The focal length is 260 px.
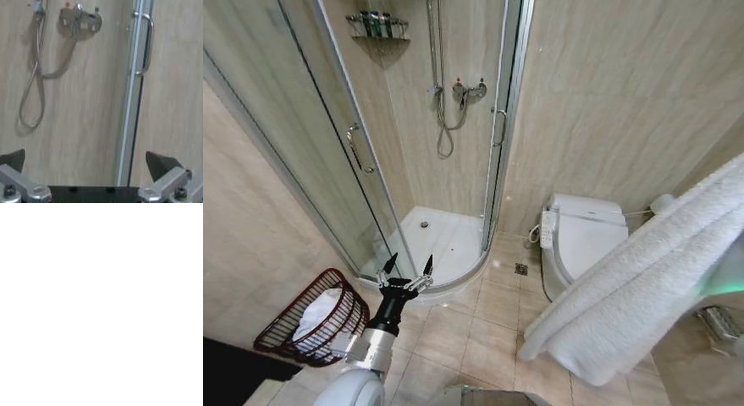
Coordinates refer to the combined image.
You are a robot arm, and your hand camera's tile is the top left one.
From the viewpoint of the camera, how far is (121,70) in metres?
1.240

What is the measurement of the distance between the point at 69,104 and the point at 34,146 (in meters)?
0.234

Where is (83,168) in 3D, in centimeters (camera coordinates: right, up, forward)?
(-9.0, -24.0, 127.0)

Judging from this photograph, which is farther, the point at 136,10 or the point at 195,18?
the point at 195,18

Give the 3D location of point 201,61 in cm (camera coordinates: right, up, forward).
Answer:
(47.8, 14.9, 129.0)

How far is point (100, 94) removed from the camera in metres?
1.265

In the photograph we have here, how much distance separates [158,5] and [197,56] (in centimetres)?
26.7

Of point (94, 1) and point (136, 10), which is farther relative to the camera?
point (94, 1)

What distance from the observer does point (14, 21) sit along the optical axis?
48.83 inches

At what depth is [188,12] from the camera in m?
1.284

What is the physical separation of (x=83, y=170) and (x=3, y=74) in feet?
1.757

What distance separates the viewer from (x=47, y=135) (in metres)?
1.260

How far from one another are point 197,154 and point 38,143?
0.762 m

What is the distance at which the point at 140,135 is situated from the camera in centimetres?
128.0

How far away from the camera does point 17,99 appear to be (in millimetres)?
1248

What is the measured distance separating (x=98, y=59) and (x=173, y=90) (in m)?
0.380

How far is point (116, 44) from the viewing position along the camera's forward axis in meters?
1.266

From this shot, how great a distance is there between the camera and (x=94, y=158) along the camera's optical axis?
1270 millimetres

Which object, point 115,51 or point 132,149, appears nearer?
point 132,149

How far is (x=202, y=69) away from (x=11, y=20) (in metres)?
0.960

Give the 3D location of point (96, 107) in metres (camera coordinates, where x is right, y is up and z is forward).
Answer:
(-0.025, -0.017, 1.265)
